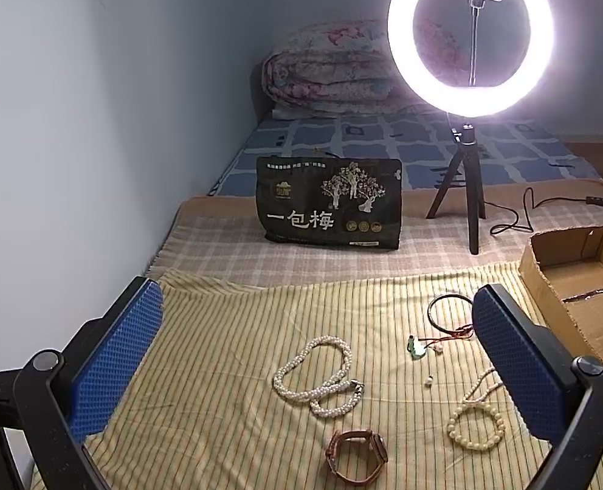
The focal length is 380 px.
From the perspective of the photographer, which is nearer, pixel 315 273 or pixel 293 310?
pixel 293 310

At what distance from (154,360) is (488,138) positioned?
1.053 m

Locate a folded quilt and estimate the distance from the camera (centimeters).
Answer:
(330, 72), 117.7 centimeters

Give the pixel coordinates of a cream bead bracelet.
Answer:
(475, 427)

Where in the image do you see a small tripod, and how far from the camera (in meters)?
[473, 188], 0.554 meters

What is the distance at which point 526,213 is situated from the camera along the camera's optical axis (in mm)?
631

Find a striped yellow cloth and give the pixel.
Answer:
(202, 449)

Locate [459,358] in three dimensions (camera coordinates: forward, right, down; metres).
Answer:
(0.406, 0.184, 0.143)

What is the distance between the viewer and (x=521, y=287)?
478mm

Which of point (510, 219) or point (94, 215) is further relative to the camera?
point (510, 219)

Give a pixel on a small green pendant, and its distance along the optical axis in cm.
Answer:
(414, 347), 43.3 cm

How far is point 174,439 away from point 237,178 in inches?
27.39

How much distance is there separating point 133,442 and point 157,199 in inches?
17.58

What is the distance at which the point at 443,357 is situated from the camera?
413mm

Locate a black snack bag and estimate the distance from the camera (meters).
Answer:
(329, 202), 0.593 meters

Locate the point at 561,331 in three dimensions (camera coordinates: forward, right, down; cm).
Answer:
(36.5, 30.7, 12.0)

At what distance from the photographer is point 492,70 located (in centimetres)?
45.6

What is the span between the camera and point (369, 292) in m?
0.524

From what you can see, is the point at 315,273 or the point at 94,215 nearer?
the point at 94,215

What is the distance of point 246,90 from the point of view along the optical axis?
116.9 centimetres

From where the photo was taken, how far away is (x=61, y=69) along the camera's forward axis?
0.371 metres

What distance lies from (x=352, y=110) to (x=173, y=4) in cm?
77.6

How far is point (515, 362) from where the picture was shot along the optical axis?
8.2 centimetres
